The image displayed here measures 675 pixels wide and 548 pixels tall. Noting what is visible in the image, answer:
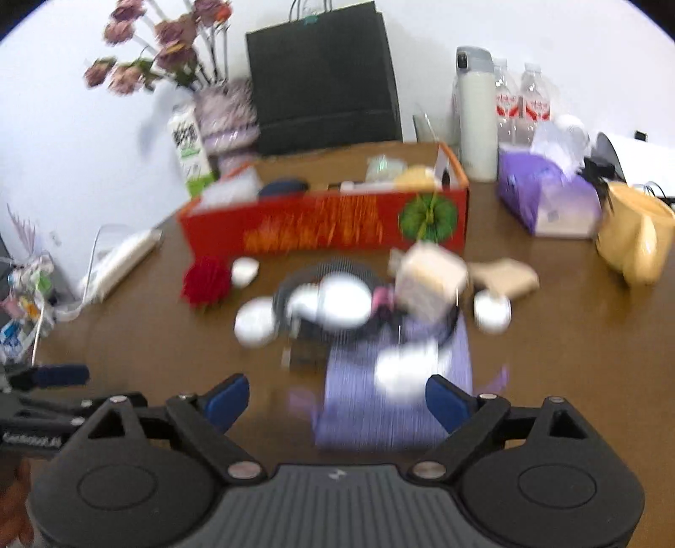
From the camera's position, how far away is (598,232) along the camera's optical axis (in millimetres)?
272

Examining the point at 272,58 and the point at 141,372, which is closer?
the point at 141,372

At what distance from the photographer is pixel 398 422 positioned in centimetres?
16.4

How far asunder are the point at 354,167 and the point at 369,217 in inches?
8.56

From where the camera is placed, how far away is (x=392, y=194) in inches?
10.66

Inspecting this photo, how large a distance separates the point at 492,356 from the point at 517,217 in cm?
24.0

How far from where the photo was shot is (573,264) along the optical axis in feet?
0.837

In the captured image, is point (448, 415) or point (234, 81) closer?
point (448, 415)

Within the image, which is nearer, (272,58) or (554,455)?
(554,455)

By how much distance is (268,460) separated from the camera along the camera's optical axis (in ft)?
0.535

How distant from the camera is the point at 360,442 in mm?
160

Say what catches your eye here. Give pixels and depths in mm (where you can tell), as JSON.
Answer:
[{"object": "thermos", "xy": [476, 113], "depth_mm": 388}, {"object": "yellow container", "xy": [636, 240]}, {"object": "purple tissue pack", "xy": [548, 197], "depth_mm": 272}, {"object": "purple cloth", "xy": [396, 404], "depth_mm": 174}]

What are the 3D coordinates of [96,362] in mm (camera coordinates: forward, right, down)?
(253, -257, 62)

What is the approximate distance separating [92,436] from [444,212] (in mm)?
294

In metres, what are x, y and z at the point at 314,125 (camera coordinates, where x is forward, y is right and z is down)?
(0.486, -0.046, -0.310)

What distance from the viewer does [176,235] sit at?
0.470 metres

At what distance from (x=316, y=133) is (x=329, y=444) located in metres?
0.502

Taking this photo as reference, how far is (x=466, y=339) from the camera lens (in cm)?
20.4
